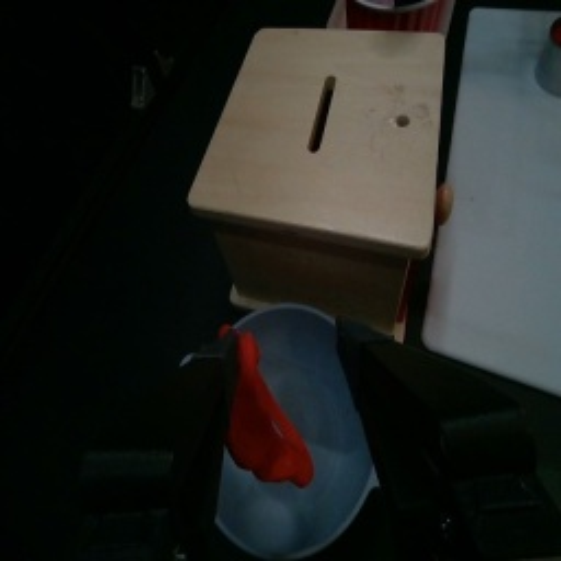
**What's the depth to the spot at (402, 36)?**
297 millimetres.

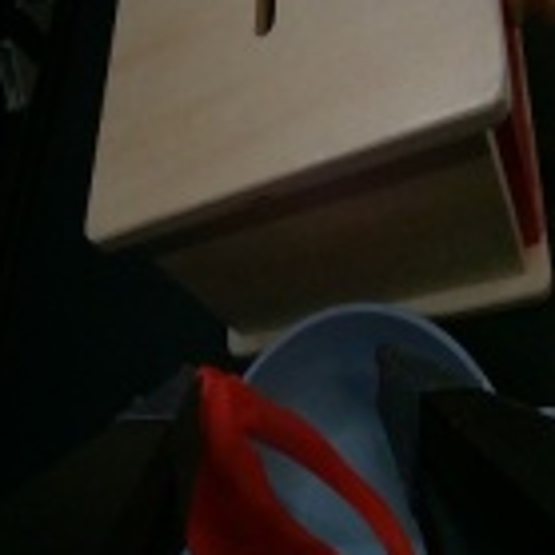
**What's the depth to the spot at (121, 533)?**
81 millimetres.

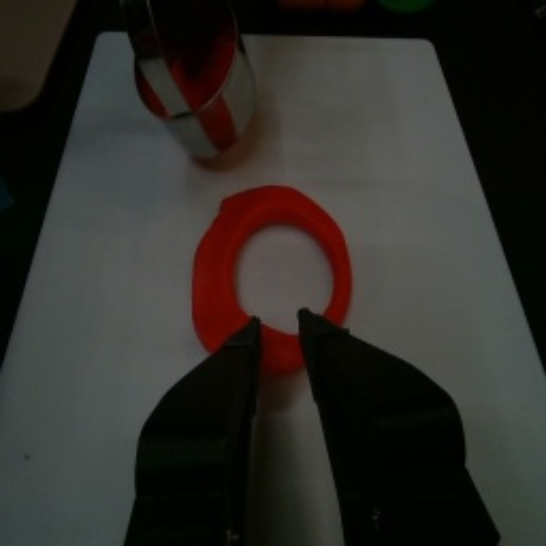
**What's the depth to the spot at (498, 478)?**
141 millimetres.

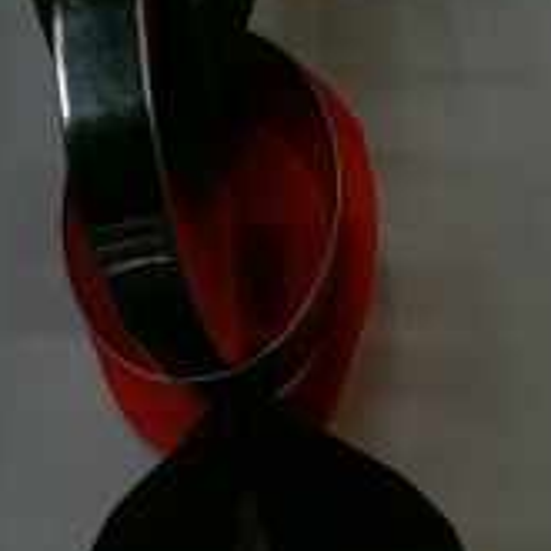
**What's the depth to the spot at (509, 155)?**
203 millimetres.

